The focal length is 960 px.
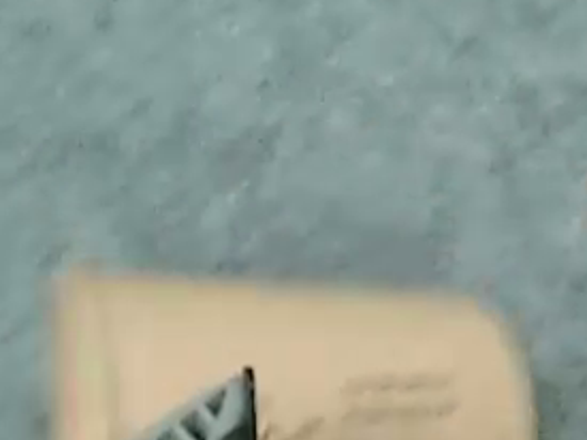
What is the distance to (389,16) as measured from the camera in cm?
27.2

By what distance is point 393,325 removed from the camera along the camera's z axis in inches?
7.46

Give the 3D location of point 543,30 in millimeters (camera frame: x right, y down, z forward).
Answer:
(72, -55, 279)

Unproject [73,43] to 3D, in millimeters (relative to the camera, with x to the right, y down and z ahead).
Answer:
(-56, -45, 253)

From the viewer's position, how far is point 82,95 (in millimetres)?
248

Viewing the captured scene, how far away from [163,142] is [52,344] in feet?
0.19

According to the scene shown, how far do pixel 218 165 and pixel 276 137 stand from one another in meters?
0.02

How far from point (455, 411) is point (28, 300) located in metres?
0.10

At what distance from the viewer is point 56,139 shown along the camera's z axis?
24.3 centimetres

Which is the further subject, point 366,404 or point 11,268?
point 11,268

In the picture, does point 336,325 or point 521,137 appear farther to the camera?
point 521,137

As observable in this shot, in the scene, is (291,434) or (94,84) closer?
(291,434)

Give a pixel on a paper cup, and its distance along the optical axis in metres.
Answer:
(314, 428), 0.174 metres

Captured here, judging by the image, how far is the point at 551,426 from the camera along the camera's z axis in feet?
0.76

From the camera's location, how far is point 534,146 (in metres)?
0.26

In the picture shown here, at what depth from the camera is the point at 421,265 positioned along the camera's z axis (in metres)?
0.24

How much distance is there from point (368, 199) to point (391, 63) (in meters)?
0.04

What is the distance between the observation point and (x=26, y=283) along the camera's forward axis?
22.9 centimetres
